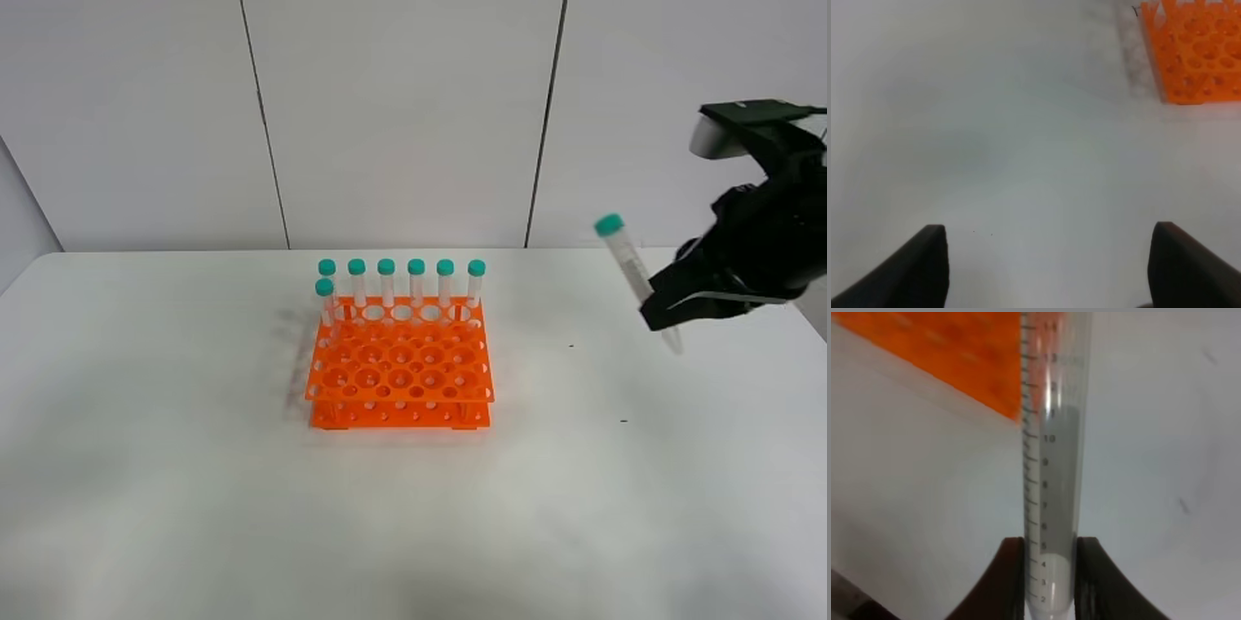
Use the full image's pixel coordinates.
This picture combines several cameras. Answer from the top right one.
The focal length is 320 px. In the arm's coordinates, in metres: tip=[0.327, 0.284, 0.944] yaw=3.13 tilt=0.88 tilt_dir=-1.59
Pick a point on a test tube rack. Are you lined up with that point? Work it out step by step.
Test tube rack: at (1193, 52)
Where the gripper would land if lowered straight down: (1034, 290)
Error right in the picture ~ 0.190 m
Error up in the picture ~ 0.261 m
Picture right, in the arm's axes = (cos(yaw), sin(yaw)) = (cos(3.13), sin(3.13)) = (-1.000, 0.012)
Picture up, in the arm's axes = (-sin(yaw), cos(yaw)) = (-0.012, -1.000)
Move = error right * picture right + error up * picture up = 0.190 * (-1.000, 0.012) + 0.261 * (-0.012, -1.000) = (-0.193, -0.259) m
Goal = tip + move = (0.327, 0.284) + (-0.193, -0.259) = (0.134, 0.025) m
Length of the move = sqrt((-0.193)**2 + (-0.259)**2) = 0.323 m
Lined up (within 0.02 m)? 0.323 >= 0.02, so no
